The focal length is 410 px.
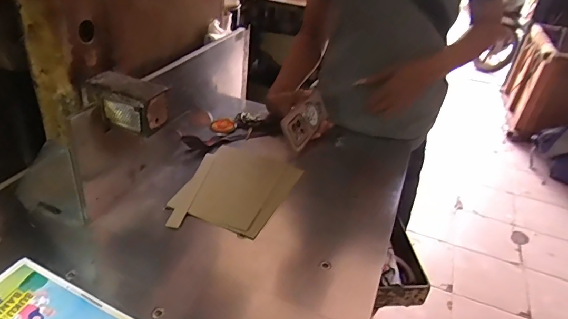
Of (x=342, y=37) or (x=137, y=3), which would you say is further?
(x=342, y=37)

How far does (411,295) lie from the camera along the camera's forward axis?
759mm

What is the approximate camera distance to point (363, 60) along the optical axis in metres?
1.068

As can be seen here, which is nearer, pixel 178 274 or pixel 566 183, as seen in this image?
pixel 178 274

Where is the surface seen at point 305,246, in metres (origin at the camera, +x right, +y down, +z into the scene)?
(0.057, 0.233, 1.107)

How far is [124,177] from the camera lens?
26.67 inches

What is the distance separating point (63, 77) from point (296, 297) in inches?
34.08

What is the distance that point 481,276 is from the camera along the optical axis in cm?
160.2

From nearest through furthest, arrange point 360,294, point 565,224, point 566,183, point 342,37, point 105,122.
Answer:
point 105,122 < point 342,37 < point 360,294 < point 565,224 < point 566,183

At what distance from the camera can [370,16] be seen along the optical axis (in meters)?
0.890

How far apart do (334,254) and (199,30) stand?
66.0 centimetres

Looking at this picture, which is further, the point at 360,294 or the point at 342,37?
the point at 360,294

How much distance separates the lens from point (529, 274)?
1.605 meters

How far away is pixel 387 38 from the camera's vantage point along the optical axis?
924 millimetres

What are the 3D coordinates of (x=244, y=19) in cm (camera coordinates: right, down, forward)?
(-20.1, -70.5, 209.9)

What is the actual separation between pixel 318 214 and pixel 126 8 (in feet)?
2.099

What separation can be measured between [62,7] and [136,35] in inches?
6.03

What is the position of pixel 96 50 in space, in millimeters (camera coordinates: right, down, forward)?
(-265, -153, 586)

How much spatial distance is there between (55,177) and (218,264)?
0.609 m

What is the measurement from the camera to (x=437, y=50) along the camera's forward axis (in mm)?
856

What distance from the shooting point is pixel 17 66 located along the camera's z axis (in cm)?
55.5

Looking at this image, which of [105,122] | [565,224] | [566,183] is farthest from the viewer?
[566,183]

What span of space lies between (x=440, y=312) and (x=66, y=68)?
139.5 cm
